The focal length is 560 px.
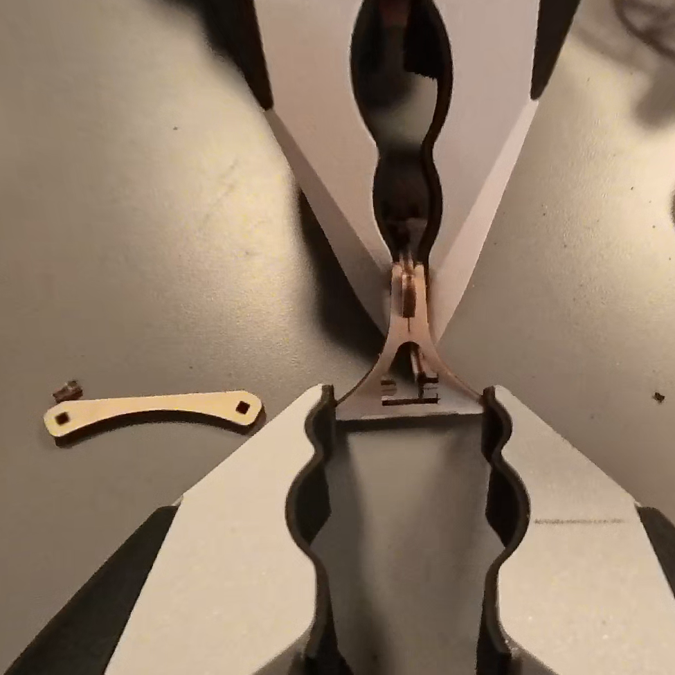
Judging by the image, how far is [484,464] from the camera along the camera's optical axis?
0.470 feet

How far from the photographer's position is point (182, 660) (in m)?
0.066

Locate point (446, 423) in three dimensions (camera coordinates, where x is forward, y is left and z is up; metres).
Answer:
(0.150, -0.031, -0.025)

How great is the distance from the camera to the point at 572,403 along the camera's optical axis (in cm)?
14.9

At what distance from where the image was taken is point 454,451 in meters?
0.146

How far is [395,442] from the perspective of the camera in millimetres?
149

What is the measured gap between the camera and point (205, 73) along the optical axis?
8.55 inches

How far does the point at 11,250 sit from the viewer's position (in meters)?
0.190

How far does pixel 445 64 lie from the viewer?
0.135 meters

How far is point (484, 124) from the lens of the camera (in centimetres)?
13.6

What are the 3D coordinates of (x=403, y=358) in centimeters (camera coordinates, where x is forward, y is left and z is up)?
(15.0, -2.0, -0.7)

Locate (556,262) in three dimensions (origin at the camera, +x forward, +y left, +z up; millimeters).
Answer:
(170, -69, 21)
